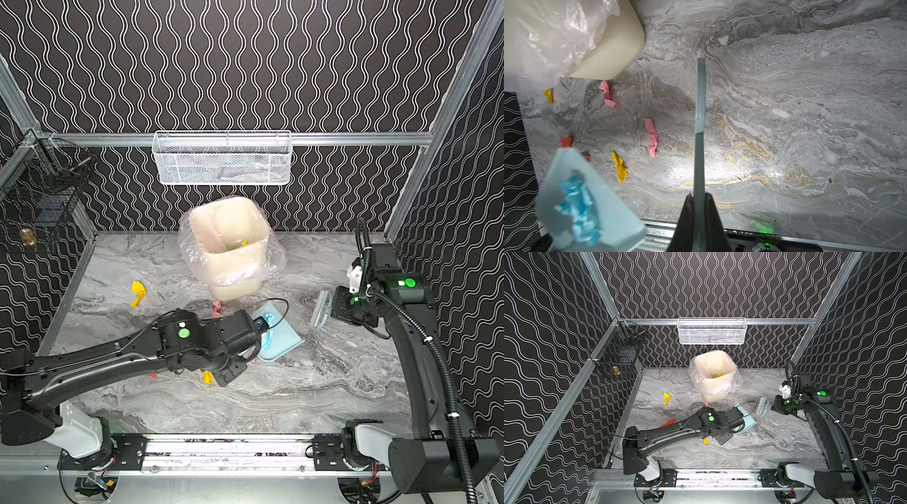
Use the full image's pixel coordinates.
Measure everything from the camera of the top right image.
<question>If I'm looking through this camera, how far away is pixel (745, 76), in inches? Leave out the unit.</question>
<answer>11.3</answer>
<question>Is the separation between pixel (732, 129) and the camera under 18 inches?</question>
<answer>Yes</answer>
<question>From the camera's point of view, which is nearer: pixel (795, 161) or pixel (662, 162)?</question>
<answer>pixel (795, 161)</answer>
